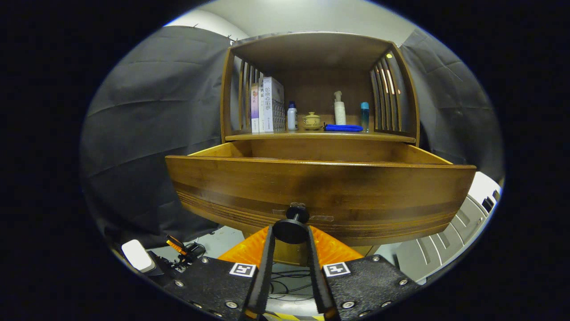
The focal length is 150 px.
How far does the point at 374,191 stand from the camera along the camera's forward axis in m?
0.146

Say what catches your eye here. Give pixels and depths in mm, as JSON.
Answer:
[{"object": "blue tube", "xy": [364, 116], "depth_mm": 509}, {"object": "wooden drawer", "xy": [320, 192], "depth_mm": 161}, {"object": "small white bottle", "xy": [292, 117], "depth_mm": 544}, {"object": "round black knob", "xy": [292, 230], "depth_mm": 128}, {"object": "countertop stand books", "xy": [267, 104], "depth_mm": 483}, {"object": "lidded ceramic pot", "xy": [311, 121], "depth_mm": 539}]

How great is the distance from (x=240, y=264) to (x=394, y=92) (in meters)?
0.581

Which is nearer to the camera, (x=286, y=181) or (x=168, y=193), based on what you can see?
(x=286, y=181)

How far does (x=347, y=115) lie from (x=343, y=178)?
22.92 inches

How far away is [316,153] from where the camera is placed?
0.445 metres

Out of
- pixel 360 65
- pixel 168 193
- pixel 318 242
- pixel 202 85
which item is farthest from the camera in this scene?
pixel 202 85

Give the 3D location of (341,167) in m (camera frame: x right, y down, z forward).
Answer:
(0.055, 0.002, 0.146)

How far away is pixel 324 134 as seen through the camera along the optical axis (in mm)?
331

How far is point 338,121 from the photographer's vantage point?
55.3cm

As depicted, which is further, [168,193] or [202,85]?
[202,85]

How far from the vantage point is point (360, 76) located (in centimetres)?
51.7

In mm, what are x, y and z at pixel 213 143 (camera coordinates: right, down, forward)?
(-533, -183, 921)

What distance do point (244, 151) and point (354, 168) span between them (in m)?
0.385

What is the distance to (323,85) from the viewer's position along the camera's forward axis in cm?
58.4

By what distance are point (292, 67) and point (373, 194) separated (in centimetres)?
71.0

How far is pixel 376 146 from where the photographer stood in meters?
0.388

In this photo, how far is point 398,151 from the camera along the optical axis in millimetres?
339
